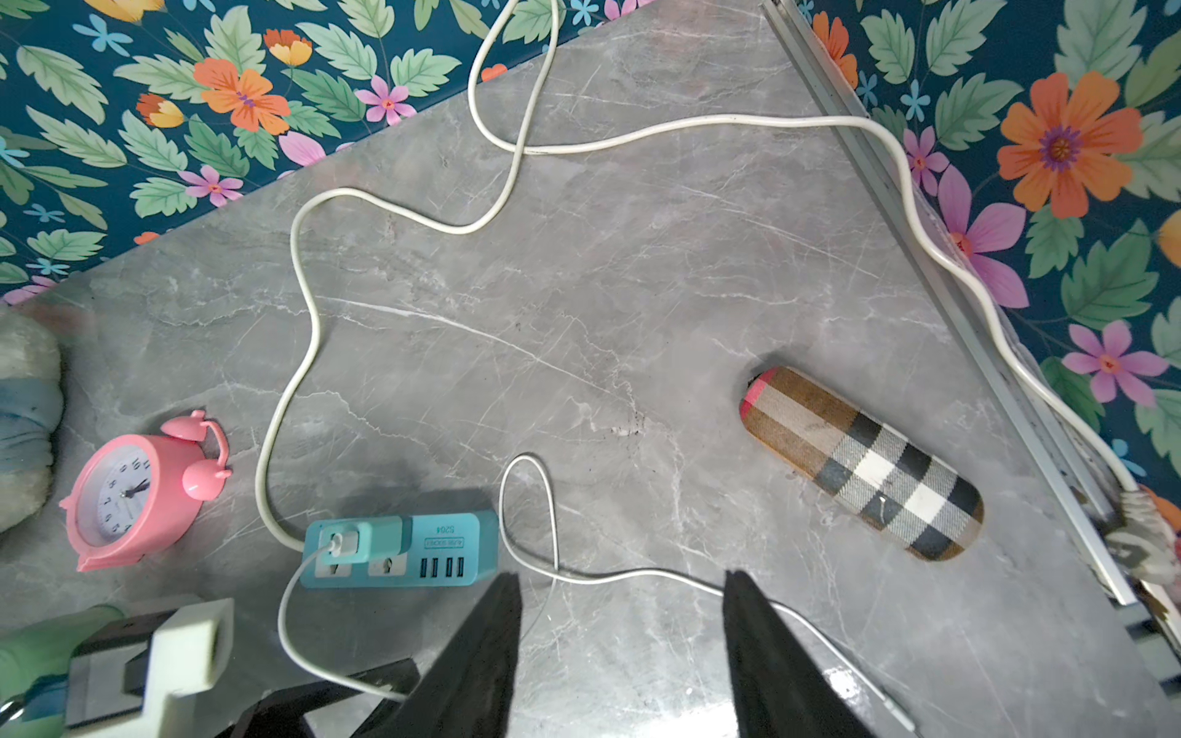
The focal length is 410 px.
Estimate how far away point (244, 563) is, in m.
0.388
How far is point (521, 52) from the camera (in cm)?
47.0
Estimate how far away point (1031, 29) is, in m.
0.277
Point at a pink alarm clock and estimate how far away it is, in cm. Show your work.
Pixel: (145, 483)
Edges: (128, 435), (166, 547)
Apparent size = √((166 − 128)² + (547 − 435)²) = 118 px
Actual size ≈ 10.7 cm
Depth = focal length × actual size ÷ apparent size = 410 × 10.7 ÷ 118 = 37.2 cm
